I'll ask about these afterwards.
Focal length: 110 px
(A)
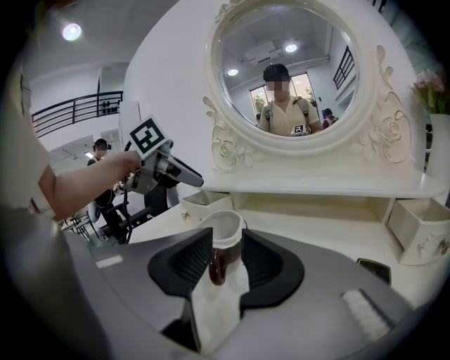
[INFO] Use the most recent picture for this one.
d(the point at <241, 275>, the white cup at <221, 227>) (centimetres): 10
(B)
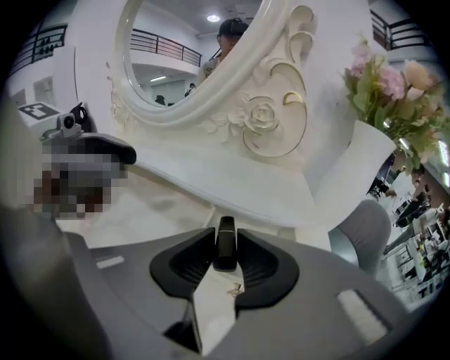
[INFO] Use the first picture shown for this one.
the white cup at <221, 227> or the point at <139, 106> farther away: point at <139, 106>
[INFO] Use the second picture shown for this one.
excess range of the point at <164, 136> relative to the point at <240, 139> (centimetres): 5
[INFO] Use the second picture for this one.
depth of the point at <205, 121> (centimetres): 21
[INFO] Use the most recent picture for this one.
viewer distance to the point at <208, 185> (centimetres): 16
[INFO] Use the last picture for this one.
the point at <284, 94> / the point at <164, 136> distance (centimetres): 30
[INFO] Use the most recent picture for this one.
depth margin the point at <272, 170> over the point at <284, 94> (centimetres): 8
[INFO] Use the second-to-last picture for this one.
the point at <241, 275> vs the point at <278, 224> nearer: point at <241, 275>
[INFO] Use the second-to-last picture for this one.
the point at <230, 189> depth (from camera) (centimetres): 27
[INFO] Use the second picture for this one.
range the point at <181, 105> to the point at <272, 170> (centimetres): 24
